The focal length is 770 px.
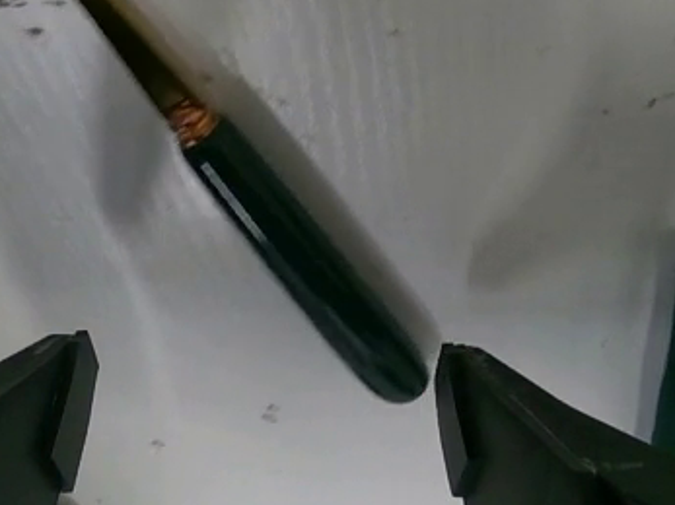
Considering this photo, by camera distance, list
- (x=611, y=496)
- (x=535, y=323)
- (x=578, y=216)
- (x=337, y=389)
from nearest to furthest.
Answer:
1. (x=611, y=496)
2. (x=578, y=216)
3. (x=535, y=323)
4. (x=337, y=389)

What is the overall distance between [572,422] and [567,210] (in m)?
0.050

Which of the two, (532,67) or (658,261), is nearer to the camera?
(532,67)

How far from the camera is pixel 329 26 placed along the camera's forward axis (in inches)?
4.57

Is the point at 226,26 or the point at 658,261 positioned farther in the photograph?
the point at 658,261

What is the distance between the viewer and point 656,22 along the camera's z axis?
11.3 centimetres

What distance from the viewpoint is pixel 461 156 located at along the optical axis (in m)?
0.133

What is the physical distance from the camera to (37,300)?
17.1 centimetres

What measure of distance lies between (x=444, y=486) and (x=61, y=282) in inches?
4.85

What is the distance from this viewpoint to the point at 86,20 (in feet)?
0.386

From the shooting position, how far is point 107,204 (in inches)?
5.79

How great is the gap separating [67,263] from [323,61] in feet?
0.249

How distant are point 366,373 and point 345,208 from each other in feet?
0.138

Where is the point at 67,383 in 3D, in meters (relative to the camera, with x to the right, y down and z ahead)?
(-0.050, 0.024, 0.139)

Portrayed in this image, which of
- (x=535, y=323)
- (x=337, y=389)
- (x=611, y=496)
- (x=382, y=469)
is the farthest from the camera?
(x=382, y=469)

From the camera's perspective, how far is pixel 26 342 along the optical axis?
0.184 meters

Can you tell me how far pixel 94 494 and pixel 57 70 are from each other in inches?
6.56

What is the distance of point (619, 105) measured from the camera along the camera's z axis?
0.405 feet

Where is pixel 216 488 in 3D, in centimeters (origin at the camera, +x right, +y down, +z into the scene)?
(-3.8, 7.3, 23.4)

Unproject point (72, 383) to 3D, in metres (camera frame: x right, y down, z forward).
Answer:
(-0.051, 0.025, 0.142)

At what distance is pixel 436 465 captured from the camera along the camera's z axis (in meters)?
0.212

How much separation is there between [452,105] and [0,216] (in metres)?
0.092

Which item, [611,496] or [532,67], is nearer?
[611,496]
